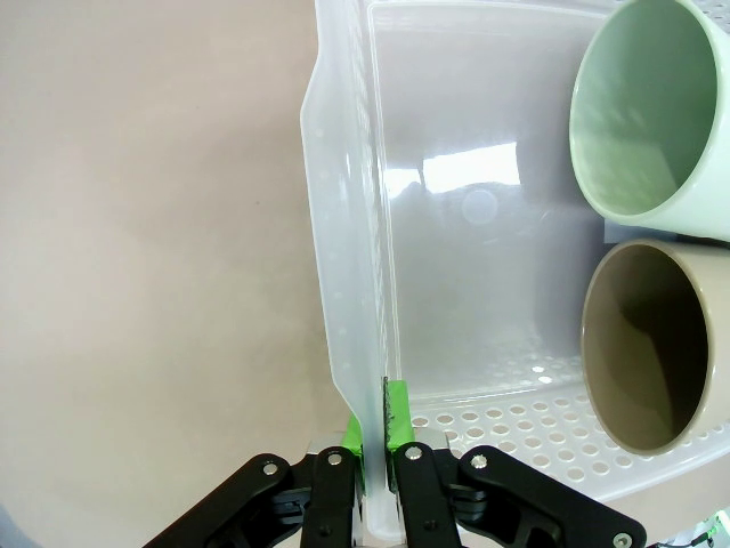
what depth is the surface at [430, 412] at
Roughly 18.9 cm.

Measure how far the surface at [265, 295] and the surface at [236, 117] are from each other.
Roughly 8.2 cm.

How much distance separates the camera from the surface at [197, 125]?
Roughly 16.7 cm.

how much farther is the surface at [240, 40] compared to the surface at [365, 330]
Roughly 5.2 cm.

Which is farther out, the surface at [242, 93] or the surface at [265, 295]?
The surface at [265, 295].

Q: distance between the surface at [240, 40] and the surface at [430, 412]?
Roughly 19.2 cm.

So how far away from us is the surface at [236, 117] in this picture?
Roughly 16.5 cm.

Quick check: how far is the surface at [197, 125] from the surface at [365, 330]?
Roughly 12.8 cm.

